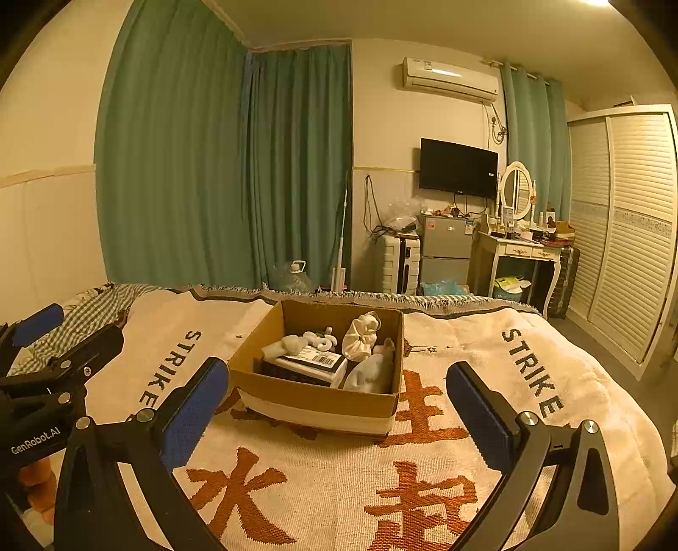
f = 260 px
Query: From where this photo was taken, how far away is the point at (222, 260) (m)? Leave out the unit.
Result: 1.78
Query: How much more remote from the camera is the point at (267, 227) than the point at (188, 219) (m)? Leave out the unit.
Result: 0.90
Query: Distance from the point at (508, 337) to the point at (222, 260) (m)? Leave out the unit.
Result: 1.81
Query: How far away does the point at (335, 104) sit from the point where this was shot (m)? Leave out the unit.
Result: 1.88
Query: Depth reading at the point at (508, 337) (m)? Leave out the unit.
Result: 0.45
